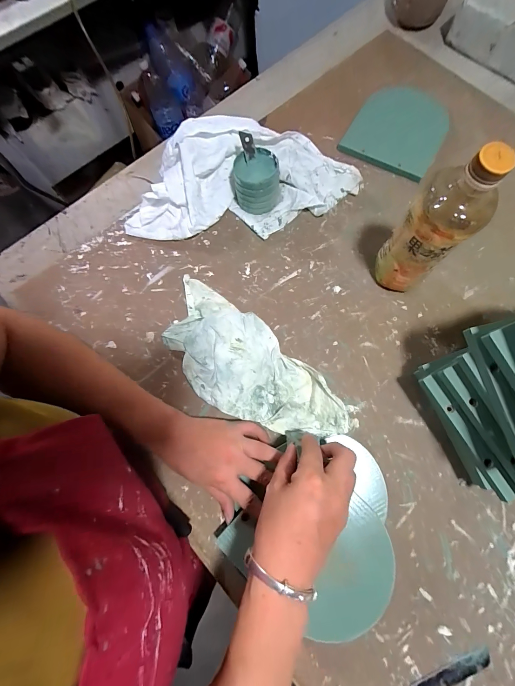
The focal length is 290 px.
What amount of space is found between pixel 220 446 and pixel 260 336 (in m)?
0.14

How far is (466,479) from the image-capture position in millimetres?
347

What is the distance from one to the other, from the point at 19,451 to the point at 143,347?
250 mm

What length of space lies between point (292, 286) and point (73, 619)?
0.39 meters

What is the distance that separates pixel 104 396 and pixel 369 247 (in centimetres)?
41.2

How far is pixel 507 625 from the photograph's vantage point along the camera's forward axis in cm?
30.6

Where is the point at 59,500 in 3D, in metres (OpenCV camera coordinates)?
(-0.120, 0.096, 0.181)

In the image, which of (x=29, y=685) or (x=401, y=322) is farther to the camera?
(x=401, y=322)

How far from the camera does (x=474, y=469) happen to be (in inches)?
12.07

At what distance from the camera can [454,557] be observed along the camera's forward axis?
0.33m

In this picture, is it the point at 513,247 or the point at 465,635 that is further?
the point at 513,247

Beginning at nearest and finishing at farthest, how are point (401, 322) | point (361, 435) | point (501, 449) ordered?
point (501, 449) < point (361, 435) < point (401, 322)

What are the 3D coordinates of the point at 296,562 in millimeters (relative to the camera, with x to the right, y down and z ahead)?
(32, 176, 228)

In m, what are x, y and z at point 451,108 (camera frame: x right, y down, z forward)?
(0.349, -0.421, 0.509)

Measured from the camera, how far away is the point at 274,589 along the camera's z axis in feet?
0.72

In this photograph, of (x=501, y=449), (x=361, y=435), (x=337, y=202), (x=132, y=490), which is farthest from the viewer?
(x=337, y=202)

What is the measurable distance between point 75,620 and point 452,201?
1.375 ft

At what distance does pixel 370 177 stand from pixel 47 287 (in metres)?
0.54

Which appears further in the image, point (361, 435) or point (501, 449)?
point (361, 435)

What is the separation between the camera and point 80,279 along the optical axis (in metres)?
0.46

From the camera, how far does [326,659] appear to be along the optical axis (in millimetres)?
309

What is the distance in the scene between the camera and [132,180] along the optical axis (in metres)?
0.52

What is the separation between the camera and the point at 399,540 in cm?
33.6
